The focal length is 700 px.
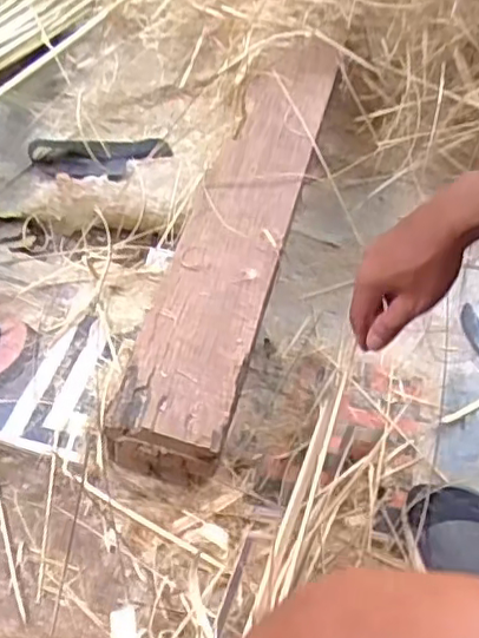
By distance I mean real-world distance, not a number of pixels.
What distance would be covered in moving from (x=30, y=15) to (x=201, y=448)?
2.752 ft

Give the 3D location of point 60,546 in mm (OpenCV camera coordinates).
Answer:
(-169, 215, 646)

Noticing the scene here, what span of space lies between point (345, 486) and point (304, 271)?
1.042 ft

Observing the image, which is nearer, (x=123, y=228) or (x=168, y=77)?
(x=123, y=228)

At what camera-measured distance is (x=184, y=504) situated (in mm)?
654

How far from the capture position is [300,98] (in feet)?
2.939

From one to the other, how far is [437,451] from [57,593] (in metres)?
0.406

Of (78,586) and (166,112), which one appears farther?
(166,112)

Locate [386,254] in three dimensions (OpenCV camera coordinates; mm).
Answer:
(117, -51, 569)

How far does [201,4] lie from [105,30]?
164mm

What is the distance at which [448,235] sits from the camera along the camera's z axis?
529mm

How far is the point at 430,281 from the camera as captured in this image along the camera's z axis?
55.5cm

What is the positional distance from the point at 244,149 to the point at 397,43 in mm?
302

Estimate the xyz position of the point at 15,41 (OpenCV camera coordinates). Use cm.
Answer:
(-33.3, -41.2, 105.6)

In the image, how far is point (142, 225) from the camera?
86.7 centimetres

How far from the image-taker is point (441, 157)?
3.130 ft

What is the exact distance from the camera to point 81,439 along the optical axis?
0.703 metres

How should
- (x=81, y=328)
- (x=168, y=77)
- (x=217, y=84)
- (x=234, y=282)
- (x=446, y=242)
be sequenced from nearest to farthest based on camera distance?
(x=446, y=242)
(x=234, y=282)
(x=81, y=328)
(x=217, y=84)
(x=168, y=77)

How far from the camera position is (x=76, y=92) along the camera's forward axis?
108.6 cm

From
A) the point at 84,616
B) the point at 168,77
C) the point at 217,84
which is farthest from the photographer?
the point at 168,77

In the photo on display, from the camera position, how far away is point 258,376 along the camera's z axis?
2.497ft

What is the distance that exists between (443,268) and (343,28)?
54.5 centimetres

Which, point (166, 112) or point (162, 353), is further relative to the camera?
point (166, 112)
